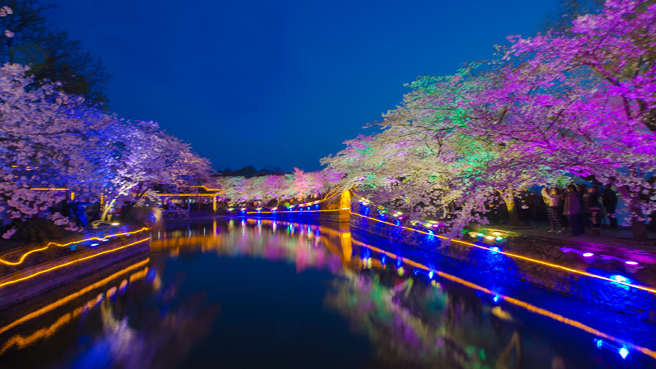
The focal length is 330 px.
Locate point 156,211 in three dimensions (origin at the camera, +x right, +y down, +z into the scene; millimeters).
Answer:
(-14638, 2327, 27719)

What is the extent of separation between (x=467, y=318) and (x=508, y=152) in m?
4.79

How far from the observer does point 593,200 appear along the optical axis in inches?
337

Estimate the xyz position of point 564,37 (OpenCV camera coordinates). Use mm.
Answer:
(4996, -3100, 6863)

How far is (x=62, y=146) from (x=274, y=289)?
598 centimetres

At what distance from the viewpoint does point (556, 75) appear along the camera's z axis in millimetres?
6773

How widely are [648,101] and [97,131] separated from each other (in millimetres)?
18274

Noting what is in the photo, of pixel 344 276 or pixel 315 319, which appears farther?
pixel 344 276

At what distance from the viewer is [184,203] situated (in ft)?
161

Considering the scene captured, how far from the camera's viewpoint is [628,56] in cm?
607

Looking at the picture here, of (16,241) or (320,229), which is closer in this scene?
(16,241)

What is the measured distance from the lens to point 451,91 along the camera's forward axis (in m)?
10.8

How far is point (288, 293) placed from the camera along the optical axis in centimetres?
736

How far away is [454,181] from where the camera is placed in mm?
7762

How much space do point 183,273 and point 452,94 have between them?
9925mm

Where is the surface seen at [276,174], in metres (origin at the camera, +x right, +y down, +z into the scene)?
(-9.71, -1.97, 61.84)

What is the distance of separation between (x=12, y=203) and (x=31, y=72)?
6.99 metres

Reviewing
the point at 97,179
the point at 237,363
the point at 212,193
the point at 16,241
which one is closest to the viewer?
the point at 237,363

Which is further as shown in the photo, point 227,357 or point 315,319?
point 315,319

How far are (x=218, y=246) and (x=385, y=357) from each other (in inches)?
466

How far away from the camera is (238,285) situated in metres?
8.18

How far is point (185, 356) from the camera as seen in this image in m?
4.21

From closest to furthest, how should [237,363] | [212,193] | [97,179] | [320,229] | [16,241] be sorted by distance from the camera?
[237,363] → [16,241] → [97,179] → [320,229] → [212,193]
